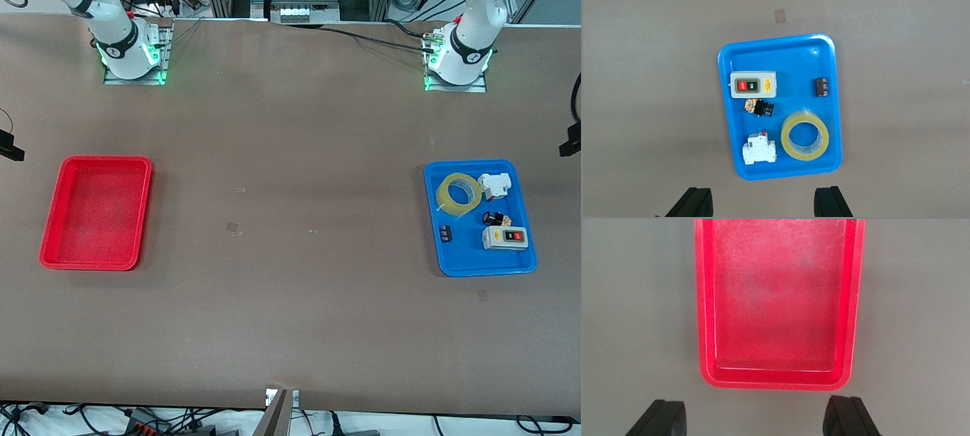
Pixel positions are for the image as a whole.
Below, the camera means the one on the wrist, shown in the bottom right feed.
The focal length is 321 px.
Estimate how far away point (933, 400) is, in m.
0.597
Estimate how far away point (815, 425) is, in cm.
61.4
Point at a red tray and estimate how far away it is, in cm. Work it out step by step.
Position in the image: (704, 286)
Edge pixels: (697, 288), (859, 293)
Size in pixels = sqrt((859 - 697)**2 + (293 - 288)**2) = 162 px
Physical size ~ 26.5 cm
Depth = focal length * physical size / size in pixels = 321 * 26.5 / 162 = 52.5 cm
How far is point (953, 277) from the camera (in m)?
0.538
